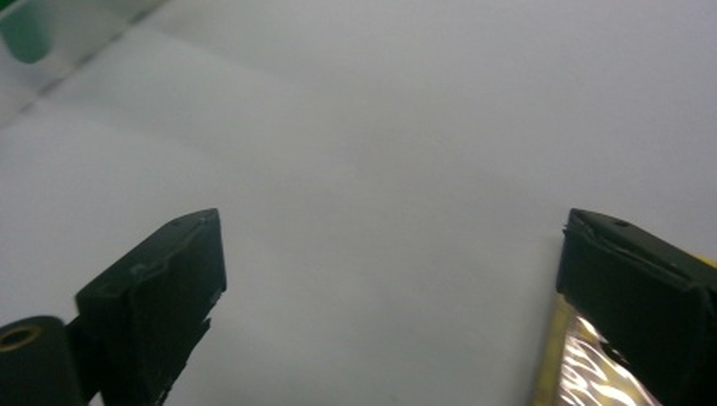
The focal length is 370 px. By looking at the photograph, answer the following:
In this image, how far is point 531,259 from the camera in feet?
0.565

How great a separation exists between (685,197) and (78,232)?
31.3 centimetres

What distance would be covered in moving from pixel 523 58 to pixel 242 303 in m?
0.217

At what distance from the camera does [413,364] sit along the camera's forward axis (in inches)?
6.17

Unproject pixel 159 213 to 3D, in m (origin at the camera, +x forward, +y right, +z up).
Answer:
(0.199, -0.107, -0.006)

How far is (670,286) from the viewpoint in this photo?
0.062 metres

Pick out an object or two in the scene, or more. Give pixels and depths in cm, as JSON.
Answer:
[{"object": "shiny gold wrapper", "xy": [584, 373], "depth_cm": 14.5}]

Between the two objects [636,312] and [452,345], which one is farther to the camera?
[452,345]

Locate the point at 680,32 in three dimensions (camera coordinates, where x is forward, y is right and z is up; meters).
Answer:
(0.228, 0.201, 0.106)

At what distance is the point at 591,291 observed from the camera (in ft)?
0.261

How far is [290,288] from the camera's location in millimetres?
177

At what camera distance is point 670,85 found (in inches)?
8.30

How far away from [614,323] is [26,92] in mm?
315

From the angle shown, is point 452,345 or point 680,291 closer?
point 680,291

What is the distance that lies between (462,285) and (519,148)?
0.279 feet

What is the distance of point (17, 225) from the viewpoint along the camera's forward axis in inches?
7.85

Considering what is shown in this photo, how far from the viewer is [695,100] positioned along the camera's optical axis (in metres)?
0.205

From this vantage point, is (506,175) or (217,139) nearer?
(506,175)
